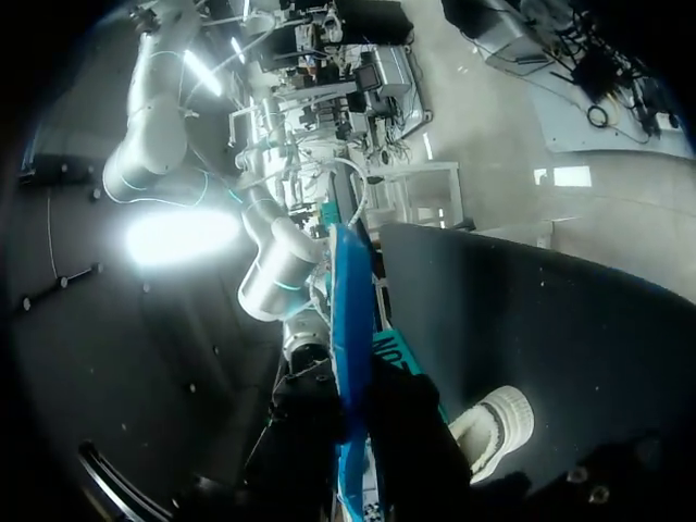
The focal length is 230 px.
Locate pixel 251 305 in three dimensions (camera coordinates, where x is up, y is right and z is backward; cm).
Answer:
(-6.2, -19.5, -37.7)

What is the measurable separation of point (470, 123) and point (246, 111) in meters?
1.609

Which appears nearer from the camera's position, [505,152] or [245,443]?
[505,152]

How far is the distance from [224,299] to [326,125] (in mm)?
3083

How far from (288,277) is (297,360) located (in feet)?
0.447

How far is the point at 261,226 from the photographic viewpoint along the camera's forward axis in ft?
1.278

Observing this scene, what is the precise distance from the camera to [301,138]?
9.102 feet

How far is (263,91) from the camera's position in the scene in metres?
1.179

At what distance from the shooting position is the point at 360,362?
0.272ft

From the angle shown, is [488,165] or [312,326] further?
[488,165]

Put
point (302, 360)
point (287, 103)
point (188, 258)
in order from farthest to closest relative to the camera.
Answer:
point (188, 258), point (287, 103), point (302, 360)

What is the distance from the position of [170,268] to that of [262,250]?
8.532 ft

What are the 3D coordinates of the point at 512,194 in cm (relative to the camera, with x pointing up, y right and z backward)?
(35.9, 71.3, -86.4)

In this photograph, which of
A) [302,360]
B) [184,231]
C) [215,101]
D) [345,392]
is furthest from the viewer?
[215,101]

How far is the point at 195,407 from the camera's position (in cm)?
177.9

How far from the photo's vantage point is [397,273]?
1.987ft

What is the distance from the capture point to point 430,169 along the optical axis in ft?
4.147

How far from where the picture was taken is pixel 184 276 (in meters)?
2.238

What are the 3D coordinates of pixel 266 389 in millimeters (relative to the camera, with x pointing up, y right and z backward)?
(-2045, -1604, -3324)

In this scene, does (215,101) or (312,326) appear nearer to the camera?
(312,326)

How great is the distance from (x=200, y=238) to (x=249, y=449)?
2.688 meters

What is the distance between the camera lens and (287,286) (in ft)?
1.221

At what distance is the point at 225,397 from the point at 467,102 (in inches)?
154.14
